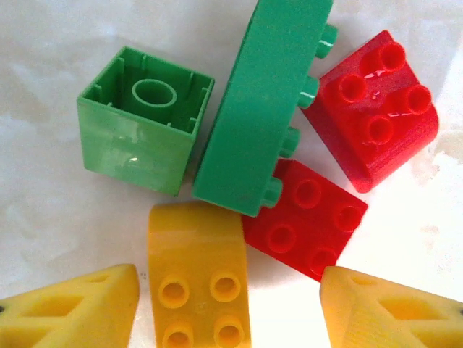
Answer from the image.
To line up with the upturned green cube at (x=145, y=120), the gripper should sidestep left.
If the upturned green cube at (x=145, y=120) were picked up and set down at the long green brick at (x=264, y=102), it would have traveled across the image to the right.
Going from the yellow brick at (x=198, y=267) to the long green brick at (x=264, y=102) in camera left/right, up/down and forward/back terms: 1.9cm to the right, 4.8cm up and 1.3cm back.
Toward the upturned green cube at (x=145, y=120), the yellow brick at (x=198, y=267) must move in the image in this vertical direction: up.
